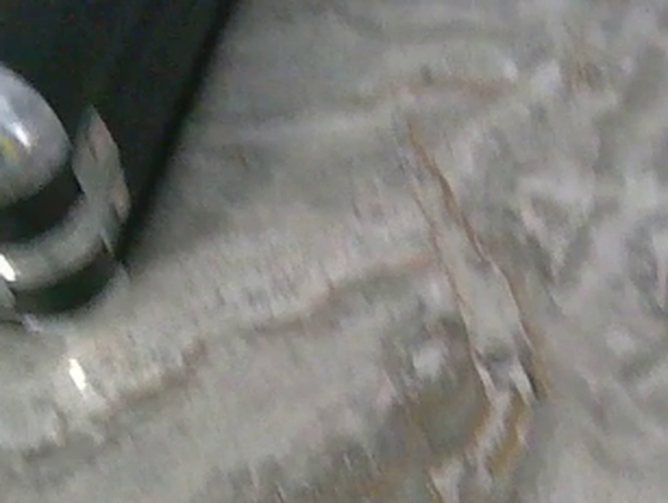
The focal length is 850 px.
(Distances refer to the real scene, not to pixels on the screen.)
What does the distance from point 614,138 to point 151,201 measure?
0.111 metres

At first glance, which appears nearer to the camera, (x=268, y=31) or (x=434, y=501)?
(x=434, y=501)

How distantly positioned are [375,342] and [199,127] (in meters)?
0.072

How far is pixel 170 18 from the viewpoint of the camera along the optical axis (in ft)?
0.571

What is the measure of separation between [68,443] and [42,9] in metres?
0.078

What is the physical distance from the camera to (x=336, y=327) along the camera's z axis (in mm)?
176

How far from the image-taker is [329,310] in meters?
0.179

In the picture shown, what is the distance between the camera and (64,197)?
0.141 m

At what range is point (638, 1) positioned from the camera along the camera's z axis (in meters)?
0.233

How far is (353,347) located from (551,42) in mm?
104

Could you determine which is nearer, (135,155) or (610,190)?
(135,155)

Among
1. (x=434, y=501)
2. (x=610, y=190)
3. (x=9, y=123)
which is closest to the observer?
(x=9, y=123)

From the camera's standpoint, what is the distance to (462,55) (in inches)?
8.72

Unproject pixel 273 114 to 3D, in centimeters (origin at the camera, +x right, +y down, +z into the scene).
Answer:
(-1.4, -3.3, 21.0)

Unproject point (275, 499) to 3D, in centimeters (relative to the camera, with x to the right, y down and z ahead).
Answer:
(-1.1, 4.6, 15.6)

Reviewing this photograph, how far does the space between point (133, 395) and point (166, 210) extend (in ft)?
0.149

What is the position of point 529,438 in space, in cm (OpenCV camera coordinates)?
(3.8, 3.6, 16.1)

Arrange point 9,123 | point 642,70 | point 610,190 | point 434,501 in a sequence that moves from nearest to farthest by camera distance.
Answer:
1. point 9,123
2. point 434,501
3. point 610,190
4. point 642,70

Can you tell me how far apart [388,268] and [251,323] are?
0.032 metres

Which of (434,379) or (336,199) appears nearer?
(434,379)

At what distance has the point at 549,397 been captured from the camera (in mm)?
166

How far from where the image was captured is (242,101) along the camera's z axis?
8.40 inches

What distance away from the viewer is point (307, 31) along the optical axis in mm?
227
